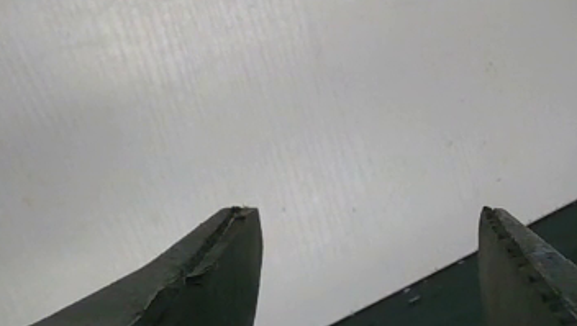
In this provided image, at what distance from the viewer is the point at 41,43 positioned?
1.193 ft

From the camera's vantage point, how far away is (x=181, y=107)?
0.393m

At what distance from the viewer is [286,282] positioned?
0.434 metres

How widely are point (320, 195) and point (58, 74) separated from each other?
0.161 metres

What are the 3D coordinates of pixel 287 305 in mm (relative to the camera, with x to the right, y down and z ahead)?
(1, 86, 436)

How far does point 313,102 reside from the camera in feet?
1.377

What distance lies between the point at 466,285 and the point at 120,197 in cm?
24.0

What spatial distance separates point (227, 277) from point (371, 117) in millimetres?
323

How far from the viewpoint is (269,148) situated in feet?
1.360

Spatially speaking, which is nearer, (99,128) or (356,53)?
(99,128)

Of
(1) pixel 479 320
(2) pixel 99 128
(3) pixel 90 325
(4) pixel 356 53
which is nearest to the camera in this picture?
(3) pixel 90 325

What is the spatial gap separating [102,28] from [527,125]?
0.930 ft

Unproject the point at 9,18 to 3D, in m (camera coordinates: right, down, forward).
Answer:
(-0.133, -0.070, 0.357)

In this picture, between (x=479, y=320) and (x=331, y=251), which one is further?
(x=479, y=320)

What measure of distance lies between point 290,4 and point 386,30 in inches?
2.49

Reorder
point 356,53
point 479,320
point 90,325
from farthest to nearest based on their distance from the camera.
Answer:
1. point 479,320
2. point 356,53
3. point 90,325

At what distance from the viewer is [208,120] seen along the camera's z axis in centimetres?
40.0

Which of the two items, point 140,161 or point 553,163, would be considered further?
point 553,163

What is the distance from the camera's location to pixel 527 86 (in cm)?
47.3

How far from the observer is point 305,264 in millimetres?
436

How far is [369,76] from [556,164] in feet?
0.546

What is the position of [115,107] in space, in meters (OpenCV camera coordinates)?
(-0.088, -0.029, 0.381)

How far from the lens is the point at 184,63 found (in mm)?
389
